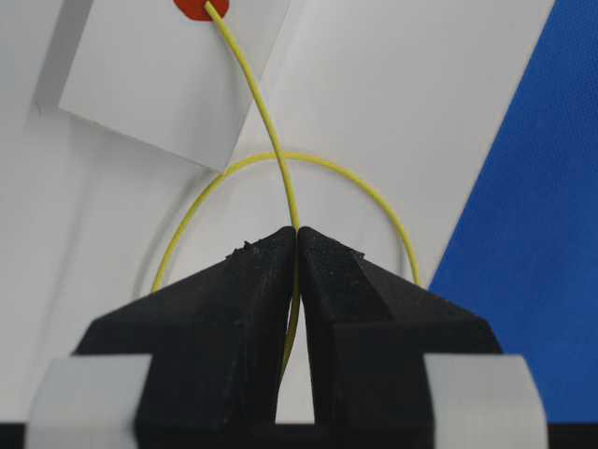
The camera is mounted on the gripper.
Compute the depth of the surface at (347, 153) in camera coordinates.
=> 8.3 in.
What's farther from the viewpoint: the surface at (393, 355) or the surface at (29, 299)?
=> The surface at (29, 299).
I'd like to know the distance between the surface at (177, 226) and the surface at (426, 128).
=> 3.7 in.
Would you say the surface at (361, 123) lies more than 6 in from where the camera is? Write 1 for yes and 0 for no.
=> 1
In this picture, how far from the camera is the surface at (177, 226)?
=> 8.2 in.
Tell me how far into the scene the surface at (426, 128) sits, measured from the camera.
=> 8.4 in.
